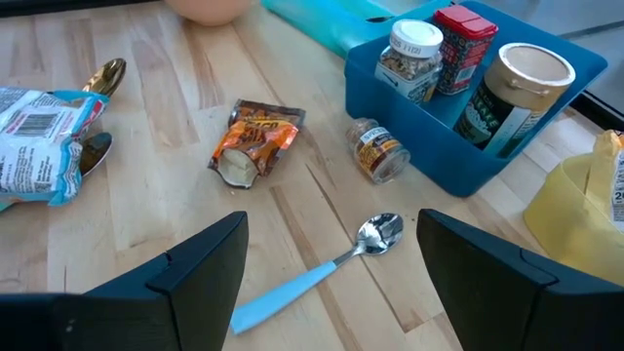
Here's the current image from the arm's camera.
The end effector points straight at the blue-handled spoon @ <319, 271> after shifting four millimetres to the left and ninety-nine millimetres down.
The remaining forward travel before the fingers are even with the brown snack packet @ <252, 141> is one hundred eighty-six millimetres.
Along the tool axis, the blue-handled spoon @ <319, 271> sits beyond the tool tip by one hundred three millimetres.
Relative to the gripper, the brown snack packet @ <252, 141> is on the left.
